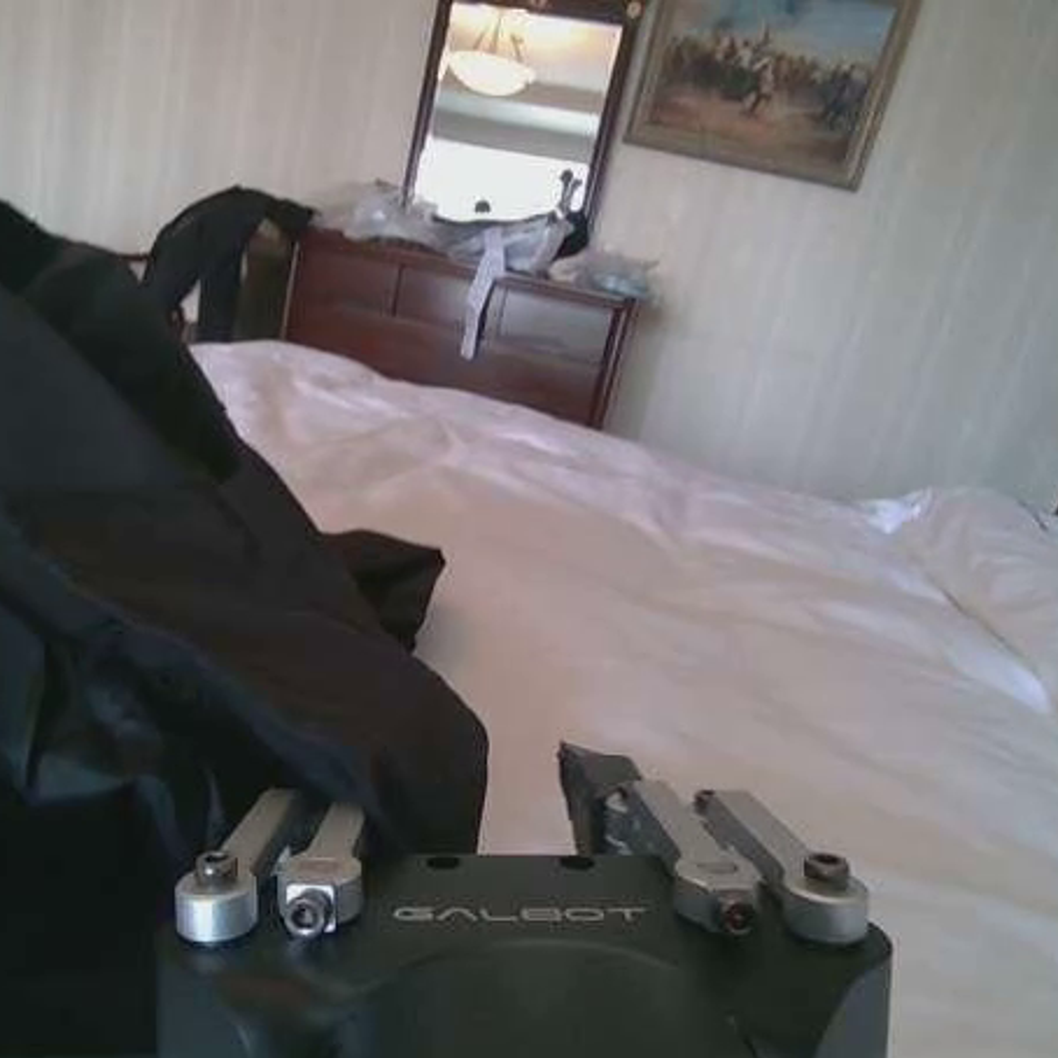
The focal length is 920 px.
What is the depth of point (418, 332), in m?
3.038
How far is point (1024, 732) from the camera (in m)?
0.536
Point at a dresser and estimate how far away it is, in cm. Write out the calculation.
Position in the image: (378, 304)
Opposite edges: (291, 284), (619, 365)
Size in the image = sqrt((619 - 291)**2 + (365 - 284)**2) = 338 px
True size ~ 115.0 cm
Distance = focal length * true size / size in the image = 920 * 115.0 / 338 = 313.0 cm
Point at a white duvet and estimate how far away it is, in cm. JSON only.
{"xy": [949, 681], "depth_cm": 59.2}
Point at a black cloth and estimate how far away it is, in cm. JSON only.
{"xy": [31, 623], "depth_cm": 21.7}
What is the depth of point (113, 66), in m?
3.574
